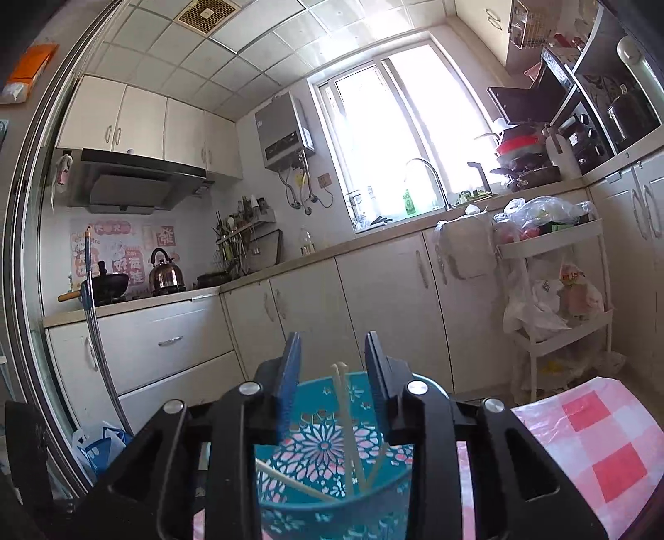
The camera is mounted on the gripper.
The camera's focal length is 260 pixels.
(1) Compute the depth of the surface at (440, 101) in camera coordinates.
a: 0.71 m
b: 1.33 m
Solution: b
(2) What distance separates the surface at (304, 60) from the camera?
a: 2.37 m
b: 1.44 m
c: 3.91 m
Solution: b
(3) At what distance from the camera does the surface at (164, 256) appear?
a: 1.39 m
b: 0.32 m
c: 0.15 m
d: 0.67 m
Solution: a
(4) Which has the lower depth value, the surface at (325, 306) or the surface at (144, 208)?
a: the surface at (144, 208)
b: the surface at (325, 306)
Solution: b
(5) quick check: the surface at (161, 307) or the surface at (165, 216) closer to cam?
a: the surface at (165, 216)
b: the surface at (161, 307)
Solution: b
(6) What's the distance between the surface at (144, 208) and the surface at (325, 306)?
a: 1.53 m
b: 0.22 m
c: 0.80 m
d: 0.42 m
Solution: a
